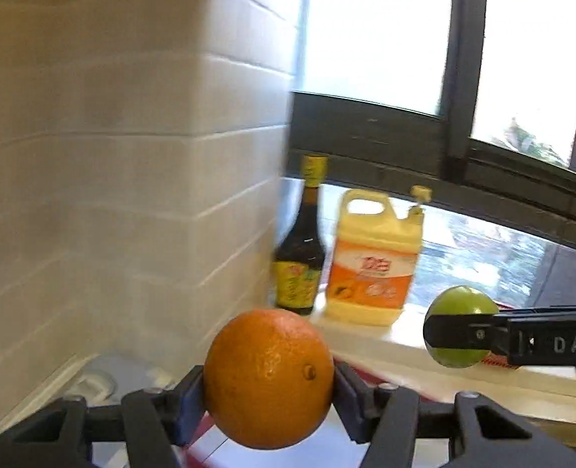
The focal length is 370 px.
Question: How far off is the point at 548,153 from whoever took this picture? (in inches)
Answer: The z-distance from the camera to the point at 548,153 is 20.4 inches.

Question: Which is farther from the spot the photo was taken from, the point at 390,262 or the green apple at 463,303?
Answer: Of the point at 390,262 and the green apple at 463,303, the more remote from the camera is the point at 390,262.

Question: Please determine how far apart the dark sauce bottle at 301,248 and the yellow detergent jug at 376,258 are. (in inches)
Answer: The estimated distance from the yellow detergent jug at 376,258 to the dark sauce bottle at 301,248 is 4.8 inches.

